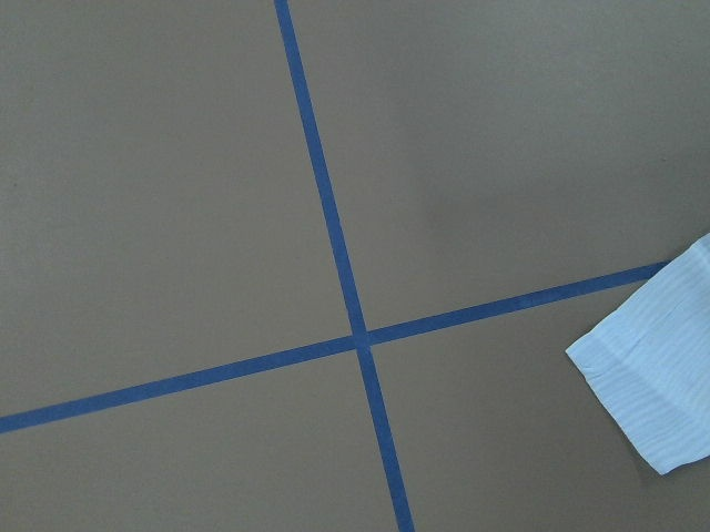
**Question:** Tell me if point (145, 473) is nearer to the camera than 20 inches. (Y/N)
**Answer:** Y.

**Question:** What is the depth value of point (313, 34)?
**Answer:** About 15.5 inches.

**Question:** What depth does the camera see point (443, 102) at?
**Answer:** About 15.4 inches.

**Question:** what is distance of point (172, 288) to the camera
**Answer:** About 13.9 inches.

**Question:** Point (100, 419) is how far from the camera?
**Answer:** About 13.1 inches.

